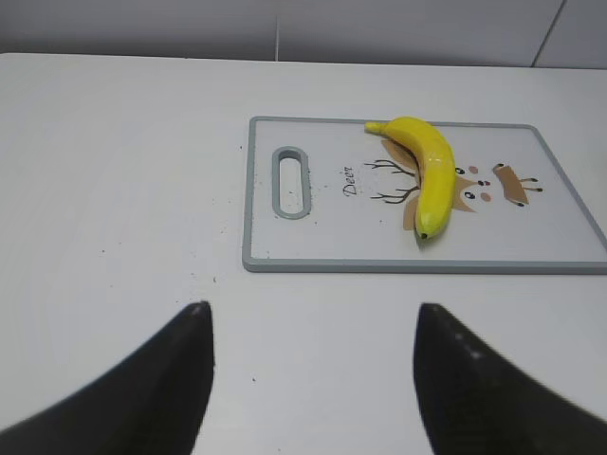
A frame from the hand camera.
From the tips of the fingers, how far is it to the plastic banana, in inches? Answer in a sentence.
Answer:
Right now, the plastic banana is 14.9 in from the gripper tips.
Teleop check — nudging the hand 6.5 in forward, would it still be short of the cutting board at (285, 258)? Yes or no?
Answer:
yes
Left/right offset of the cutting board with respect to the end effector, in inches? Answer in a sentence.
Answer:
I need to move sideways to line up with the cutting board, and the move is 0.9 in to the left.
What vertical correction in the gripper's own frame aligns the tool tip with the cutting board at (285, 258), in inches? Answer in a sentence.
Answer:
The up/down offset of the cutting board at (285, 258) from the tool axis, in the gripper's own frame, is 4.5 in down.
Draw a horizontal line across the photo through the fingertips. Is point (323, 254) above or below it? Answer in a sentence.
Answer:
Point (323, 254) appears above the fingertips in the photo.
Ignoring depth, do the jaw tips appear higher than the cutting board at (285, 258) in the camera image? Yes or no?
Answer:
No.
